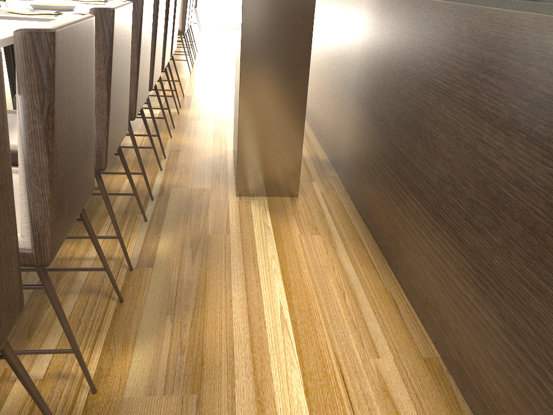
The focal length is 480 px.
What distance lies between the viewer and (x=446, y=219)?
1425mm

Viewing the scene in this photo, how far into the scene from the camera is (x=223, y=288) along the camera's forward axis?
1.69 metres

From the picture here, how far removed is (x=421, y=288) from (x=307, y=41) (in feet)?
3.83

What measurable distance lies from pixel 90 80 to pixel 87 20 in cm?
16

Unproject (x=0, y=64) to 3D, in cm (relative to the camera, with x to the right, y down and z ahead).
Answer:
(-40, -18, 69)

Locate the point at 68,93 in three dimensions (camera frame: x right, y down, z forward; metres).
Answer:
(-0.46, -0.20, 1.05)

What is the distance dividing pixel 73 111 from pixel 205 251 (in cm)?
93

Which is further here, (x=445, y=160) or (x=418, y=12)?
(x=418, y=12)

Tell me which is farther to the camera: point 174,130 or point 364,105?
point 174,130

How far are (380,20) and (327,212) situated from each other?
89cm

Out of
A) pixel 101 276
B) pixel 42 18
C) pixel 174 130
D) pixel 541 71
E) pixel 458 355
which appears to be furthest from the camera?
pixel 174 130

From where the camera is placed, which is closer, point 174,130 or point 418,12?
point 418,12

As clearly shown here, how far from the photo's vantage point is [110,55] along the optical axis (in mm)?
1459

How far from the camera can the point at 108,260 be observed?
1810 mm

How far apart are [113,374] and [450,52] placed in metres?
1.33

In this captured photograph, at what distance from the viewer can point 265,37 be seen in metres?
2.09

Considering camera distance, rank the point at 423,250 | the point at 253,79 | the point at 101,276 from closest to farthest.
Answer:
the point at 423,250, the point at 101,276, the point at 253,79

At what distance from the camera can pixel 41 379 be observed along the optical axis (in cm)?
128

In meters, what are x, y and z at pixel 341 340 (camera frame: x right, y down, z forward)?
(0.20, 0.47, 1.49)

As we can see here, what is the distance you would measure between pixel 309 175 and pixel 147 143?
107 centimetres

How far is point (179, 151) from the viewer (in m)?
2.94

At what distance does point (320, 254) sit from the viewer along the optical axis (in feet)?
6.37

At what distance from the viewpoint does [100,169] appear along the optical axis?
1.57m
